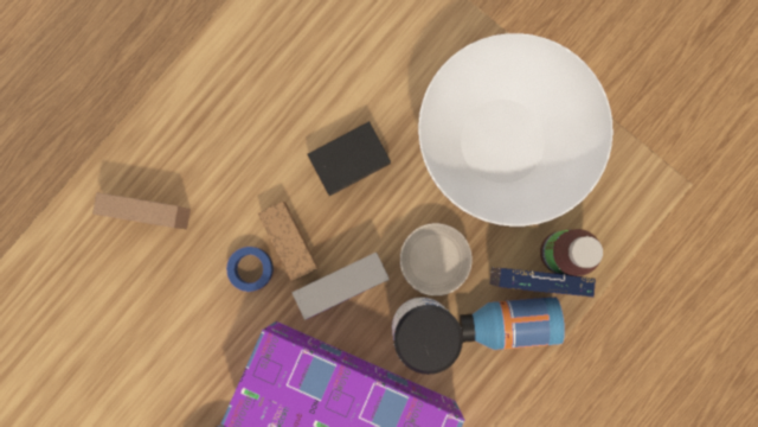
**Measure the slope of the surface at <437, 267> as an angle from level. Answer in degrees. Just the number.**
0

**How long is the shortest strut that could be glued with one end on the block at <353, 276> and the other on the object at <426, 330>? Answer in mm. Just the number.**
33

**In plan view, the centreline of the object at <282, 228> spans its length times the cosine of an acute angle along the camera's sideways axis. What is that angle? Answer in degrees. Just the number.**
63

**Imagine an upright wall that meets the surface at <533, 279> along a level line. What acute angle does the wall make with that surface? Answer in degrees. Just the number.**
90

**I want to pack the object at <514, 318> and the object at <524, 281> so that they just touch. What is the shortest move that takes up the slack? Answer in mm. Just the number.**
5

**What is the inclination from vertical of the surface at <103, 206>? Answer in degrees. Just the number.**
90

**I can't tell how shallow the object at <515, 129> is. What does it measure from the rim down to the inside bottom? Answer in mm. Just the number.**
78

